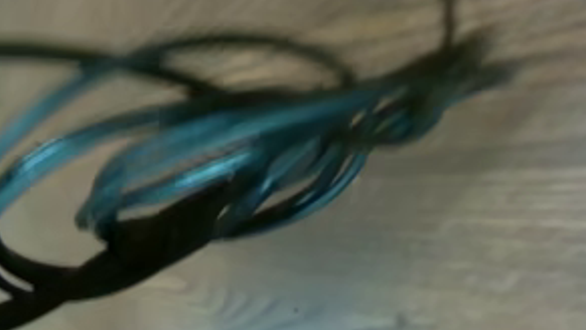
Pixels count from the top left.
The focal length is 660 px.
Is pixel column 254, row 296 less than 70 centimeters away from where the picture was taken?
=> yes
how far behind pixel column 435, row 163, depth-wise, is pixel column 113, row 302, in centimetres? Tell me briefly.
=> 42.9 centimeters, approximately.
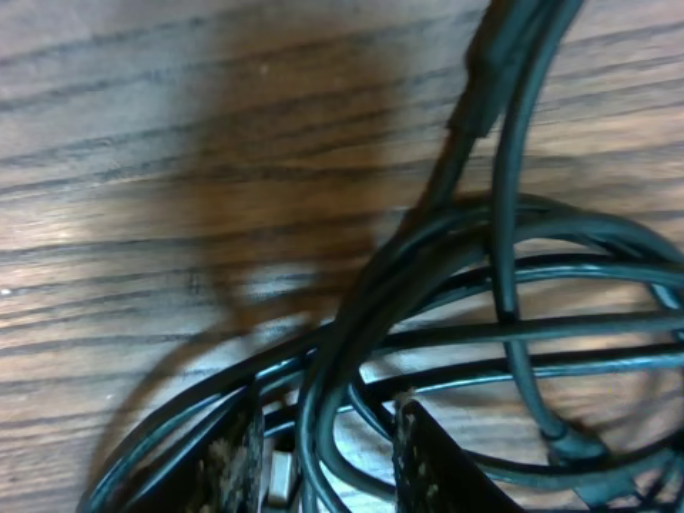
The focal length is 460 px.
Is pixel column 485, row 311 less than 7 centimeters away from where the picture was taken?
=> no
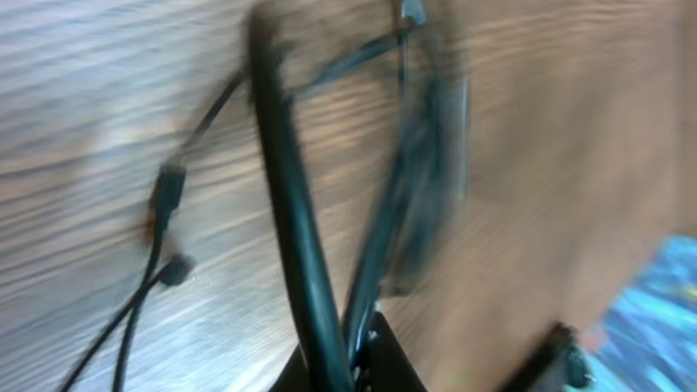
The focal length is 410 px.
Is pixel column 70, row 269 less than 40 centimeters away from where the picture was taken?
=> yes
